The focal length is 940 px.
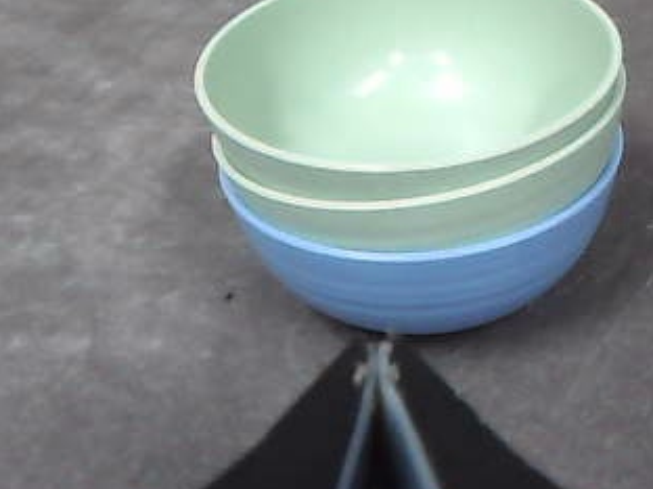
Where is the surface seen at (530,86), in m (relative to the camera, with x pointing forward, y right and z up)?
(0.337, 0.074, 0.058)

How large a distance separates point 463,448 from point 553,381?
205mm

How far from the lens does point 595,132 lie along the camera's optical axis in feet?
0.875

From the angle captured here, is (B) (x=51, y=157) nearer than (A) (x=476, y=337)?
No

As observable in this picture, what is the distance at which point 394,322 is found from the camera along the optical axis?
0.954 ft

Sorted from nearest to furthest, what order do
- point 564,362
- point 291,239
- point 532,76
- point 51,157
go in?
point 291,239
point 564,362
point 532,76
point 51,157

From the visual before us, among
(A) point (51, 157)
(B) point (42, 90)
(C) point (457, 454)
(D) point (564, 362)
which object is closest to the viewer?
(C) point (457, 454)

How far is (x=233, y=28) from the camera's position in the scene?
1.048 ft

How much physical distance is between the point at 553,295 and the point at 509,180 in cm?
8.3

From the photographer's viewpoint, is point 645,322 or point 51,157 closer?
point 645,322

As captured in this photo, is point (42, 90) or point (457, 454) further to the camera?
point (42, 90)

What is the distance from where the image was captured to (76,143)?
0.458 m

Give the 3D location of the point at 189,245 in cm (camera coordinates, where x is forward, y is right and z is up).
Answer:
(38.0, -5.4, 0.0)

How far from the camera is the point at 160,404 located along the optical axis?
31.0 cm

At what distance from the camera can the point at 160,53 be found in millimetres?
534

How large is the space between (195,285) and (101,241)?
0.179 ft

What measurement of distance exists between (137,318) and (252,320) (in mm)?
43

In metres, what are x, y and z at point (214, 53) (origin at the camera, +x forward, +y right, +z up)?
(0.307, -0.037, 0.063)

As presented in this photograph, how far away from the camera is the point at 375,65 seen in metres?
0.360

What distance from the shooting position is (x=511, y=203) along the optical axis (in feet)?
0.857

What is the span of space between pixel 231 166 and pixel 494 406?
0.356ft

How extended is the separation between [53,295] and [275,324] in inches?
3.55

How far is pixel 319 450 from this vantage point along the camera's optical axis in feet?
0.319
